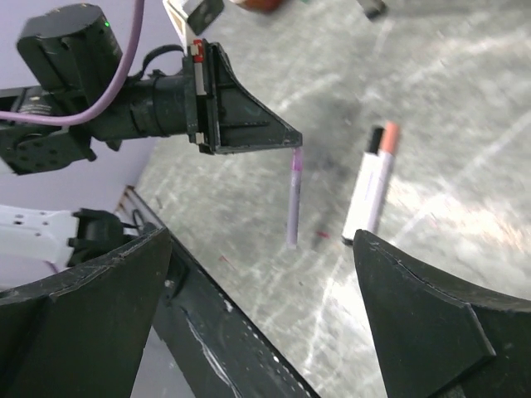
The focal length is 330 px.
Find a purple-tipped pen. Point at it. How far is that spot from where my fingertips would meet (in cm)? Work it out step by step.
Where the fingertips would meet: at (260, 238), depth ≈ 14.9 cm
Purple-tipped pen: at (292, 232), depth ≈ 34.2 cm
Ahead = object depth - fingertip depth = 34.2 - 14.9 = 19.3 cm
Right of the fingertips ≈ 2.7 cm
Down from the fingertips ≈ 1.8 cm
Distance = sqrt(ahead^2 + right^2 + down^2) = sqrt(19.3^2 + 2.7^2 + 1.8^2) = 19.6 cm
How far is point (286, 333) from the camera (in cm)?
33.8
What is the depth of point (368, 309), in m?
0.127
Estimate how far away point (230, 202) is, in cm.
47.8
